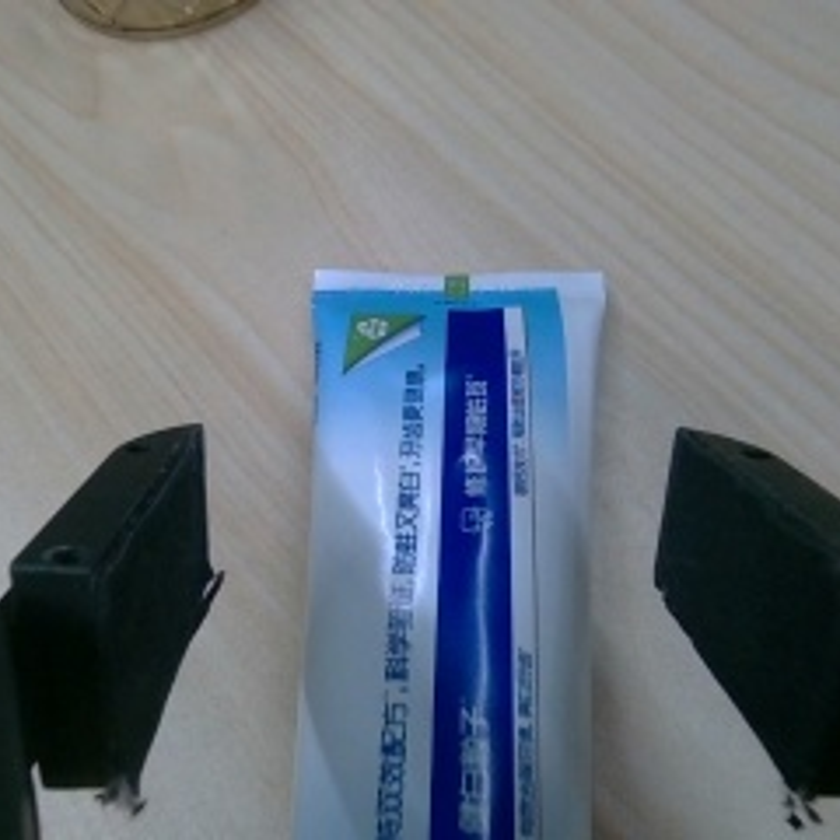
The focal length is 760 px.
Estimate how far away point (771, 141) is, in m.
0.168
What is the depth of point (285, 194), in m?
0.175
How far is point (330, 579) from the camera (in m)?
0.117
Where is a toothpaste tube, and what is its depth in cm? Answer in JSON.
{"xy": [446, 712], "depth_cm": 10.6}
